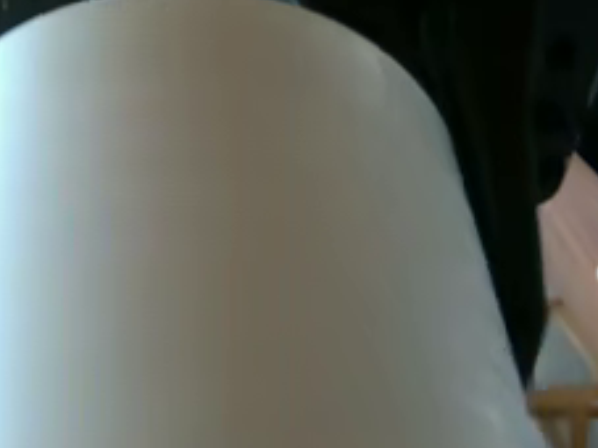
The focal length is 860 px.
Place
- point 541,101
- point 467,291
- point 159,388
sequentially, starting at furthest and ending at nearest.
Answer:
1. point 541,101
2. point 467,291
3. point 159,388

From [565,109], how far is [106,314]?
14.2cm

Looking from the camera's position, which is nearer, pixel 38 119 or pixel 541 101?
pixel 38 119

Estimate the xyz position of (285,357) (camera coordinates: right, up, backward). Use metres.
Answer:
(-0.001, -0.011, -0.073)

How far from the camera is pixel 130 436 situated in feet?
0.22

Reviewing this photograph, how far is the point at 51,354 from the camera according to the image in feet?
0.23

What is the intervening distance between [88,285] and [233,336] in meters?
0.01

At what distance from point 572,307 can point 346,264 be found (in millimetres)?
754

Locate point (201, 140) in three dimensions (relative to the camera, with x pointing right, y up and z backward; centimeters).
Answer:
(-1.0, 0.8, -8.2)

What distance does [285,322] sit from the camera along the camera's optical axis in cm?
7.5

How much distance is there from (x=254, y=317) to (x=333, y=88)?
0.03 metres

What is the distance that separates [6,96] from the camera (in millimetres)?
91

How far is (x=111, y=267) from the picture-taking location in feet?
0.25

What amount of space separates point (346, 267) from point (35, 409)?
3.1 cm

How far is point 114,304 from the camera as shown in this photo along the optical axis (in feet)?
0.24

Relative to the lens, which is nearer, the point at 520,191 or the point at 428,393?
the point at 428,393

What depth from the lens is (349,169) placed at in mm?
89

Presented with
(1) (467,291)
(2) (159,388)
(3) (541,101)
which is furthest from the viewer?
(3) (541,101)

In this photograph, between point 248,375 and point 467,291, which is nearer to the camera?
point 248,375

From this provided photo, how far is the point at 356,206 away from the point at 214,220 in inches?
0.64

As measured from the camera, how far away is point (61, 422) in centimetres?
6.8

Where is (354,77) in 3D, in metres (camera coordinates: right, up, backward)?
(0.006, 0.016, -0.097)

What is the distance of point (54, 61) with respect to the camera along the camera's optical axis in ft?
0.30
